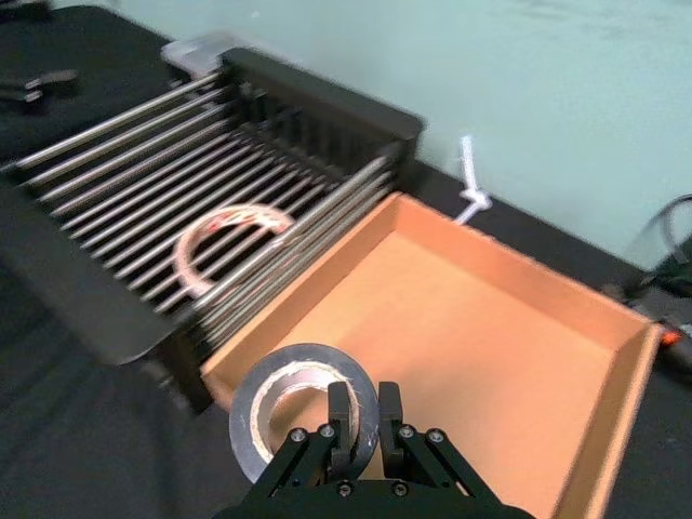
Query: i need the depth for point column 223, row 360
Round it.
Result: Roughly 10 inches
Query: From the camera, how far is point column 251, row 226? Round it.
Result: Roughly 14 inches
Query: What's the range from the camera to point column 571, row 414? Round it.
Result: Roughly 10 inches
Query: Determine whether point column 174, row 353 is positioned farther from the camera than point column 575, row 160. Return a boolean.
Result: False
